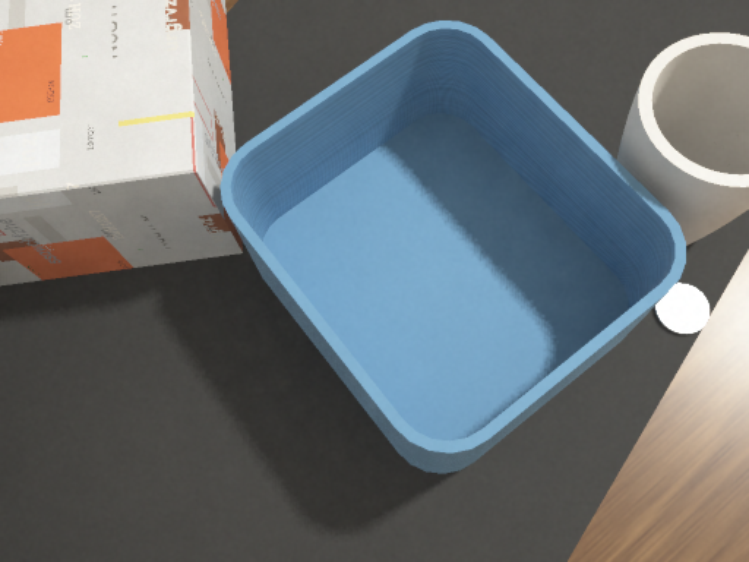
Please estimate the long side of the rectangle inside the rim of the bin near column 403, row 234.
approximately 5 inches
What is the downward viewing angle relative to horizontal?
approximately 70°
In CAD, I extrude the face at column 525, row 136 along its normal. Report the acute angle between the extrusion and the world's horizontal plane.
approximately 0°
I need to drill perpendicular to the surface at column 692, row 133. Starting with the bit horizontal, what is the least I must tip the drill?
approximately 8°
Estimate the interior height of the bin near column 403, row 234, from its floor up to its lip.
approximately 2 inches
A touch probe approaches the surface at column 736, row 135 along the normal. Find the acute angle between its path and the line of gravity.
approximately 83°
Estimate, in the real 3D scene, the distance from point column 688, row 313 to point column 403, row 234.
approximately 5 inches
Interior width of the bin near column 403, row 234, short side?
approximately 4 inches
